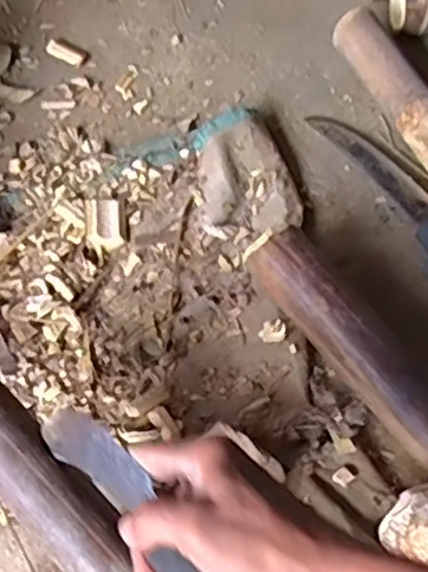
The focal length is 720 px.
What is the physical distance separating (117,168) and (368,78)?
0.882 feet

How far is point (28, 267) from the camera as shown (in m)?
0.67

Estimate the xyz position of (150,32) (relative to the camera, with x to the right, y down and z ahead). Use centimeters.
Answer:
(-7.1, -27.6, 83.0)

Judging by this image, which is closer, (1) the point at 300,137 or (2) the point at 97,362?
(2) the point at 97,362

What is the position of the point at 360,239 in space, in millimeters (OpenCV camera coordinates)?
(138, -42, 698)

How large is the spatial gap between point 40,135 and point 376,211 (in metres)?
0.35

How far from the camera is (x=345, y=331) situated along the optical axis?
59.6 centimetres

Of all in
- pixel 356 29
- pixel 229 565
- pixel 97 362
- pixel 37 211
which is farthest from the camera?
pixel 356 29

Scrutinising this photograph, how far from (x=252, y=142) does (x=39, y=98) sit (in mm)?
236

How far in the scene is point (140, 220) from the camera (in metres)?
0.70

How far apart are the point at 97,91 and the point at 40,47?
9.4cm

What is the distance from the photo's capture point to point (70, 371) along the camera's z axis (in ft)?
2.04

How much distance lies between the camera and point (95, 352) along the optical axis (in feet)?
2.07

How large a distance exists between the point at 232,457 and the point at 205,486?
2.4cm

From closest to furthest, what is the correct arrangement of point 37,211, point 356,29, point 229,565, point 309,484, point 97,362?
point 229,565 → point 309,484 → point 97,362 → point 37,211 → point 356,29

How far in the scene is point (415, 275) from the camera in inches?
26.79

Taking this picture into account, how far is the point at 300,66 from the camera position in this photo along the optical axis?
0.81 m

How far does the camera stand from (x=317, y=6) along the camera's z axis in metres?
0.86

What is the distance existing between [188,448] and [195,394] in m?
0.21

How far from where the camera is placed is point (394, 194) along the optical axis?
0.72 meters

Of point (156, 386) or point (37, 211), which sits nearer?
point (156, 386)

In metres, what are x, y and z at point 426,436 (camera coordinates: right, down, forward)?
(0.168, 0.119, 0.565)
